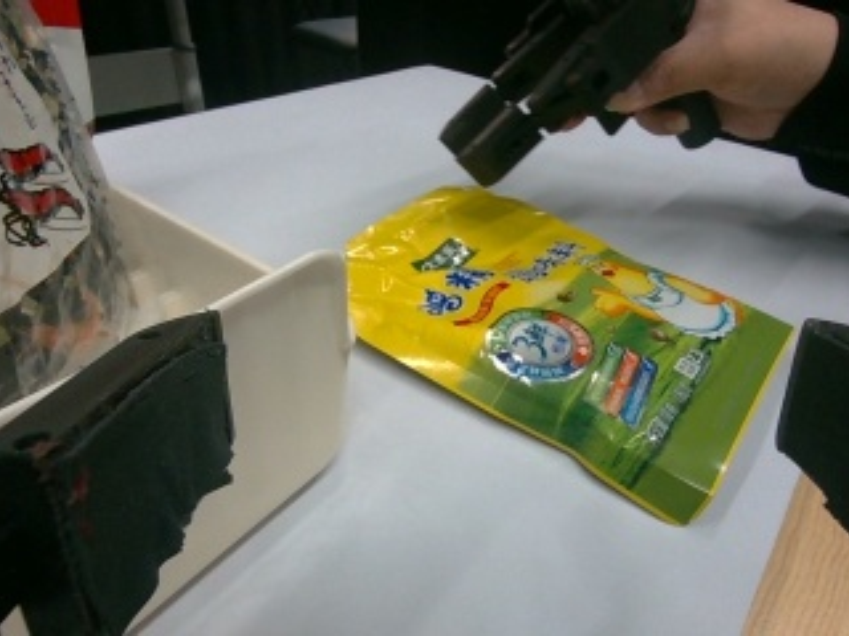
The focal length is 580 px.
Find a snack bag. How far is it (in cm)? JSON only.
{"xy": [608, 353], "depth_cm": 22.6}
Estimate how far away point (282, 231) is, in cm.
33.2
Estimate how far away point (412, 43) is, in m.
1.25
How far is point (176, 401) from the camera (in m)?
0.07
